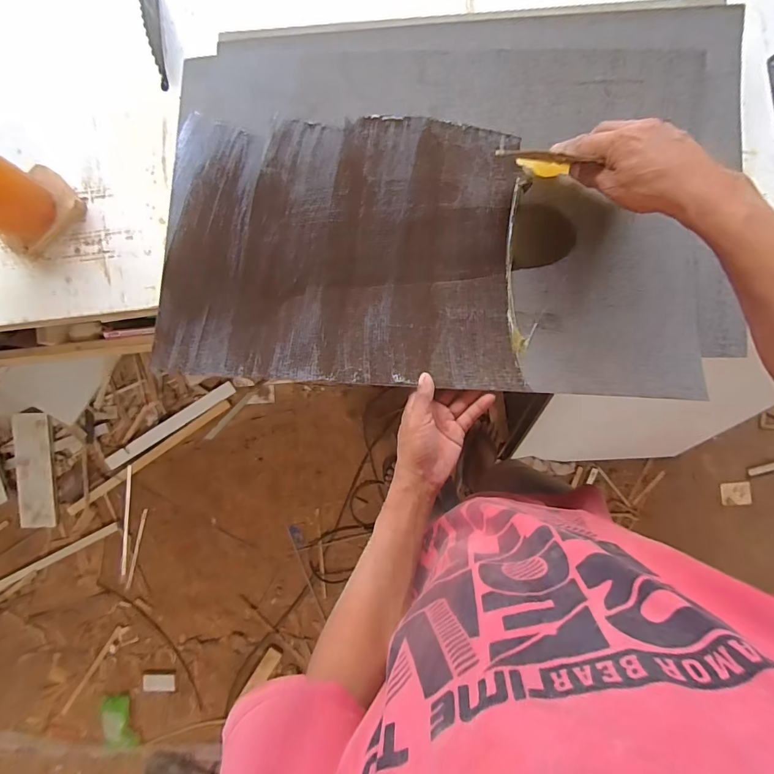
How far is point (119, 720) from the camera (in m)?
1.278
